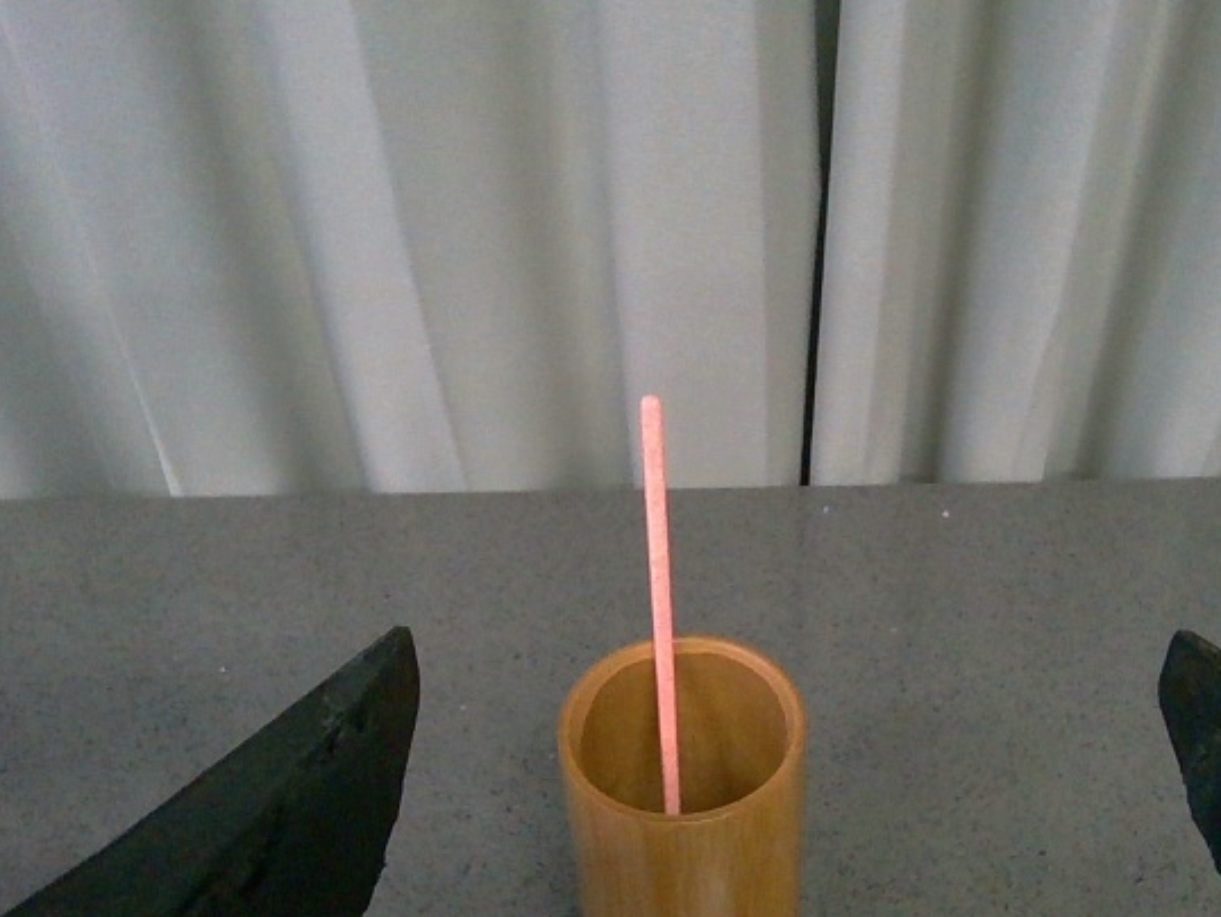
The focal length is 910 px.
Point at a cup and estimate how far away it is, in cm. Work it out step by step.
Location: (688, 895)
Opposite edges: (568, 810), (800, 810)
Size in pixels = 800 - 568 = 232 px
True size ≈ 7.2 cm
Distance = focal length * true size / size in pixels = 910 * 7.2 / 232 = 28.2 cm
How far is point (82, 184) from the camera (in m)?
0.54
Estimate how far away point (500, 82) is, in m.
0.53
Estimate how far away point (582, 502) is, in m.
0.64
